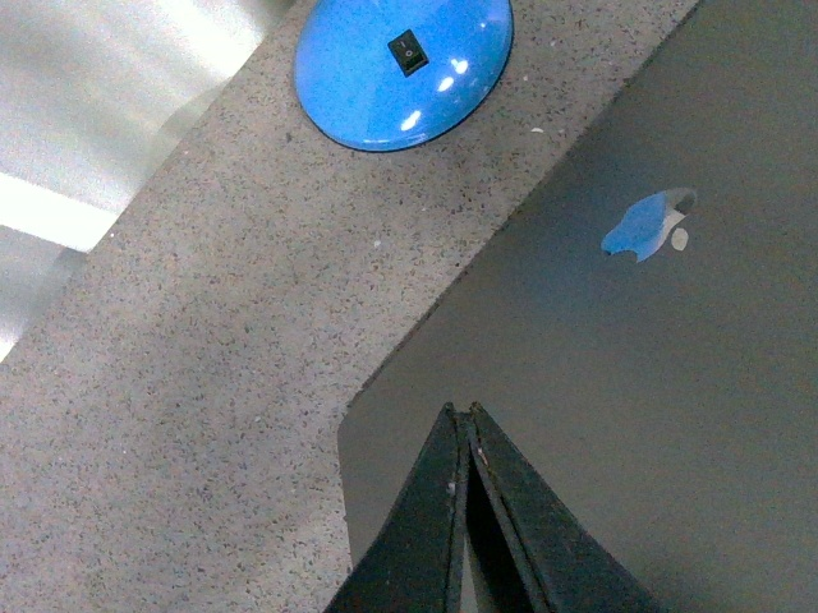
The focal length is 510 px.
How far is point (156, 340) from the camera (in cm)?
33.2
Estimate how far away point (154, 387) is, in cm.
32.4
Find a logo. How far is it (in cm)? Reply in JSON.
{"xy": [648, 230], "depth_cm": 23.7}
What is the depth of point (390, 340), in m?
0.28
